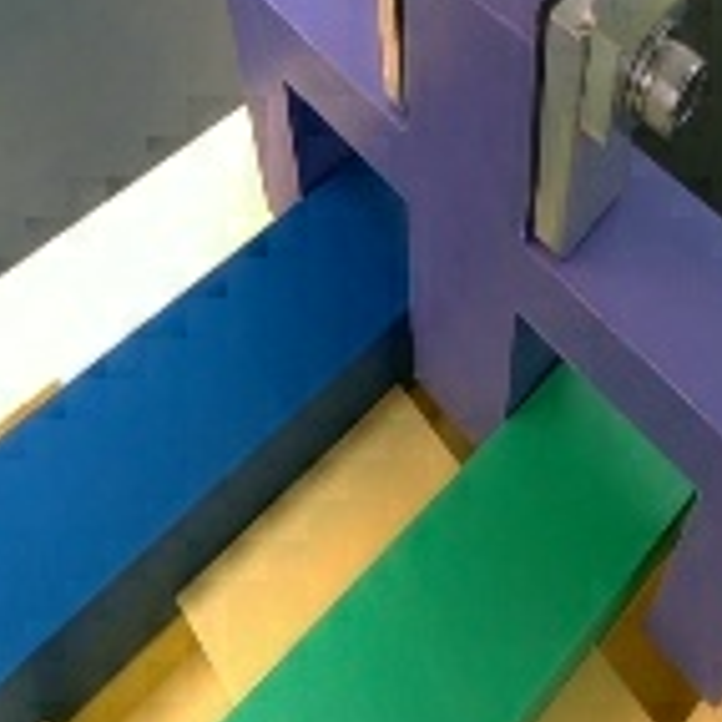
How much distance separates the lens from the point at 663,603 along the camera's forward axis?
16.6 centimetres

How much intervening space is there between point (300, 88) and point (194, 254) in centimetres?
7.4

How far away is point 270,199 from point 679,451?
0.465ft

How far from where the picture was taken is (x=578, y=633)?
0.161 metres

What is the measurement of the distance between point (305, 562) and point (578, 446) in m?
0.070

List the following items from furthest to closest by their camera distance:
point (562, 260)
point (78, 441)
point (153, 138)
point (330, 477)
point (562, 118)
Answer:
point (153, 138) > point (330, 477) > point (78, 441) > point (562, 260) > point (562, 118)

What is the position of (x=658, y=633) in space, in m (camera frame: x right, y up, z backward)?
(0.068, -0.047, -0.175)

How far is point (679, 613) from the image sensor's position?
163mm

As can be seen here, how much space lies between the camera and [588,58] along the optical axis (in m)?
0.108

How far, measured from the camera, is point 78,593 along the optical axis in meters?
0.174

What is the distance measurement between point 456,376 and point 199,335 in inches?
2.49

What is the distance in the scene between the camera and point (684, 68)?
0.104 m

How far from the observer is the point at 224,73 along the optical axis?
35.6cm

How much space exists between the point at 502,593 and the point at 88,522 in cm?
9.0

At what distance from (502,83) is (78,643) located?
0.419ft

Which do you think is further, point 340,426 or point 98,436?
point 340,426

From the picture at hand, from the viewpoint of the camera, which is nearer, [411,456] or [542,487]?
[542,487]

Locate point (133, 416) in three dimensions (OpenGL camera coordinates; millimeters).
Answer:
(-52, -9, -189)

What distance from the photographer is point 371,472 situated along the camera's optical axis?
0.681ft

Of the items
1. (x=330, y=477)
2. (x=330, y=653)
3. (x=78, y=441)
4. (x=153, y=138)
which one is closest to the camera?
(x=330, y=653)

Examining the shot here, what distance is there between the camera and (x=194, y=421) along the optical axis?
7.41 inches

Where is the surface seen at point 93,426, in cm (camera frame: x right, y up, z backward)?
(-6.0, -1.1, -18.9)

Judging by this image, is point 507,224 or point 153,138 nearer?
point 507,224
